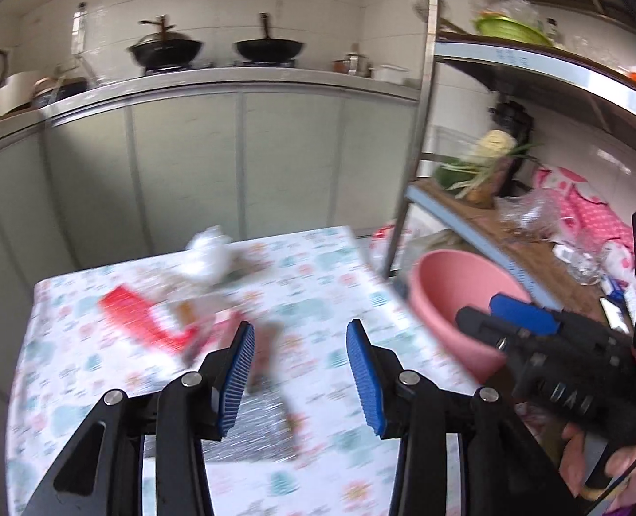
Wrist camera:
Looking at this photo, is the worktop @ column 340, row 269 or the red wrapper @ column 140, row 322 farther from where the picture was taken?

The worktop is further away.

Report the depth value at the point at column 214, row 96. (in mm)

Depth: 758mm.

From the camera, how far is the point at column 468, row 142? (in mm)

511mm or so.

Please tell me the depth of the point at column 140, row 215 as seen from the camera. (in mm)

Its depth is about 876mm.

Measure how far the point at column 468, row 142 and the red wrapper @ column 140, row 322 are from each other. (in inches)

roughly 26.7in

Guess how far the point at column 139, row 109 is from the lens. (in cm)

Looks like 66.6cm.

